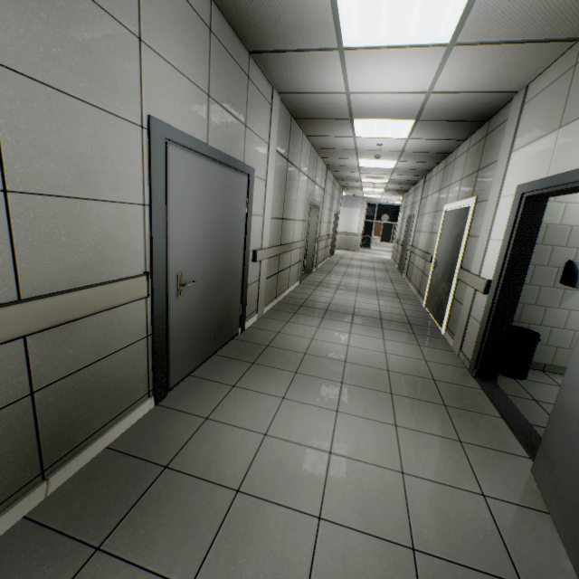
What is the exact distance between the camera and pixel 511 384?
3.36 metres

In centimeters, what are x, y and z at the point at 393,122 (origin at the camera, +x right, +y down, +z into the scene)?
(168, -271, 471)

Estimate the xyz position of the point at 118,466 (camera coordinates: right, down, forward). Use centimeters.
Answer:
(-108, 112, 184)

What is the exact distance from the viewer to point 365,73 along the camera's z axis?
3.28m

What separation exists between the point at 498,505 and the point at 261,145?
4.20 metres

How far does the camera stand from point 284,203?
526 centimetres

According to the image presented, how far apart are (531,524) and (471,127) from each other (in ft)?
16.7

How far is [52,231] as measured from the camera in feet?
4.75

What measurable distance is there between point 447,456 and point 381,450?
0.50 m

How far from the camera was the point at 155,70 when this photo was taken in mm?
1921

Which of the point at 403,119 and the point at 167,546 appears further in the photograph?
the point at 403,119

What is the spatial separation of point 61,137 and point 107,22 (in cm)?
72

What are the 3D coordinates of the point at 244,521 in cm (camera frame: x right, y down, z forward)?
(-24, 127, 158)

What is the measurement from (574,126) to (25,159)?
3.71 meters

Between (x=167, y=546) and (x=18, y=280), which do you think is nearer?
(x=18, y=280)

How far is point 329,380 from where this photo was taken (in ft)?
10.1

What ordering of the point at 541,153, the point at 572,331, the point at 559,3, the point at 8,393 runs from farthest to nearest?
the point at 572,331, the point at 541,153, the point at 559,3, the point at 8,393

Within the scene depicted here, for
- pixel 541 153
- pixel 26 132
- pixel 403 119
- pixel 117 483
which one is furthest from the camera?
pixel 403 119

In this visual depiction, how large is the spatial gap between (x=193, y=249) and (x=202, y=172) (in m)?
0.69

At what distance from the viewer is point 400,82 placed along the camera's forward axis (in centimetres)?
341

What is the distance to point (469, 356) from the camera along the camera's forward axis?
3678mm

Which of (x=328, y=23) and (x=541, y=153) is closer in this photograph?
(x=328, y=23)

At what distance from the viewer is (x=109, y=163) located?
5.56 ft
